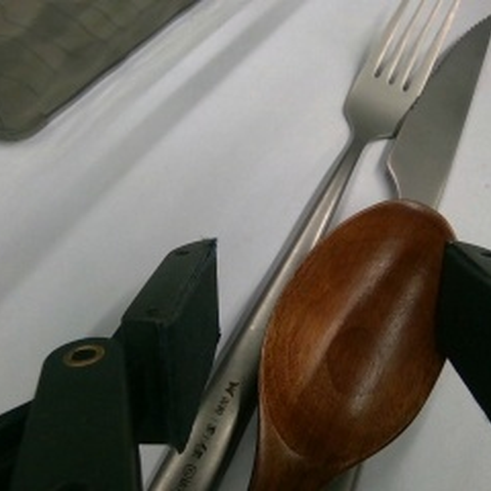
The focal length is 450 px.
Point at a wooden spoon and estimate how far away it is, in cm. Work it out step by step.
Location: (352, 363)
Endpoints: (265, 339), (438, 355)
Size in pixels = √((438 − 265)² + (355 − 339)²) = 174 px
Real size ≈ 3.6 cm
Distance from the camera = focal length × real size / size in pixels = 450 × 3.6 / 174 = 9.3 cm
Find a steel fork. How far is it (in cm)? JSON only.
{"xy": [399, 62], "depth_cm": 17.4}
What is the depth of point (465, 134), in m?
0.168
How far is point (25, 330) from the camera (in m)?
0.113
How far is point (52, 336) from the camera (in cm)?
11.3
